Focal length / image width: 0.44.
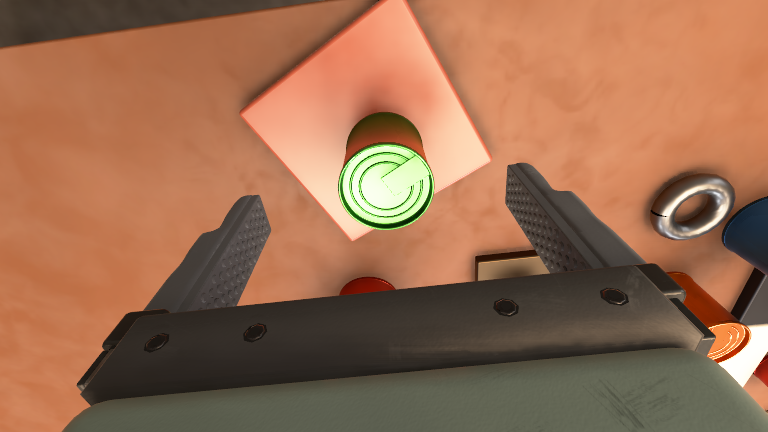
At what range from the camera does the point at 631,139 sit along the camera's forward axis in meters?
0.261

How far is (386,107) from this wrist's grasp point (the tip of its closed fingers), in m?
0.095

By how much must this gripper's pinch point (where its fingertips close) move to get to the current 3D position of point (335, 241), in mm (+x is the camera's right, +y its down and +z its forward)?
(-42, 30, 140)

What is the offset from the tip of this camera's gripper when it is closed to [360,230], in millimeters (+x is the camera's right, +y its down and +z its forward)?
(-19, 20, 120)

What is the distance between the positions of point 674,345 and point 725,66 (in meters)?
0.277

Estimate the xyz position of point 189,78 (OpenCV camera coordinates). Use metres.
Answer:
(-0.128, -0.091, 0.234)

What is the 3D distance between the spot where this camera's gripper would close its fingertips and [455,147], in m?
0.107

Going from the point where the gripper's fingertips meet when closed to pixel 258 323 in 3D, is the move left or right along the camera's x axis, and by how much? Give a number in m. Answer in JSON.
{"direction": "left", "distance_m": 0.026}

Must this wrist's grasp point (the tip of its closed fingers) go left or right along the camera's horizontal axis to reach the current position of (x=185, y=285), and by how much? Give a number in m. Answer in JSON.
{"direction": "left", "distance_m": 0.060}

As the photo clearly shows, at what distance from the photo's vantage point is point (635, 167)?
0.272m

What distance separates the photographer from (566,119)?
0.252m

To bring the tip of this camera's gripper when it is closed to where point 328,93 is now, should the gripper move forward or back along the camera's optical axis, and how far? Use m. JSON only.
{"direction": "forward", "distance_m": 0.065}

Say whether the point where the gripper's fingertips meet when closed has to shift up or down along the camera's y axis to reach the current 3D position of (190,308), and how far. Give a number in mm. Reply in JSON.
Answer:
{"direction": "down", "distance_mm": 34}

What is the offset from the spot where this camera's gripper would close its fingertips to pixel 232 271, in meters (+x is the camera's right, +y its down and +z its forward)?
(-0.055, 0.028, -0.036)

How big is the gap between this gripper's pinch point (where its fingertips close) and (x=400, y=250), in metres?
0.151

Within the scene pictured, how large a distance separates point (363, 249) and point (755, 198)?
0.323 meters

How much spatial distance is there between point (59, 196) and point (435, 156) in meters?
0.293

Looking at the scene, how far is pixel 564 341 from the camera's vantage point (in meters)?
0.061

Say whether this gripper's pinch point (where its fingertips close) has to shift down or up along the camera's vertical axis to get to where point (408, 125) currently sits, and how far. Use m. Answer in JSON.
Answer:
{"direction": "up", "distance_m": 0.050}

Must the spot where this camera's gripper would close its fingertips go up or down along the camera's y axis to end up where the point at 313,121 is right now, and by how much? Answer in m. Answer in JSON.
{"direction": "up", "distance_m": 0.055}
